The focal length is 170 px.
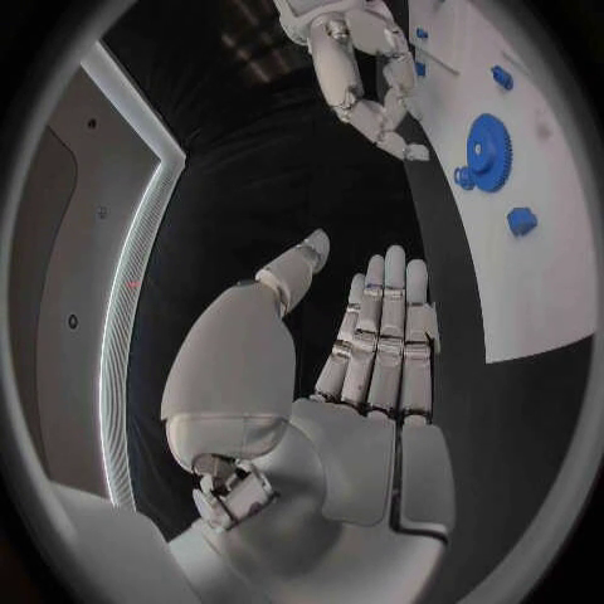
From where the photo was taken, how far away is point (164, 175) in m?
1.863
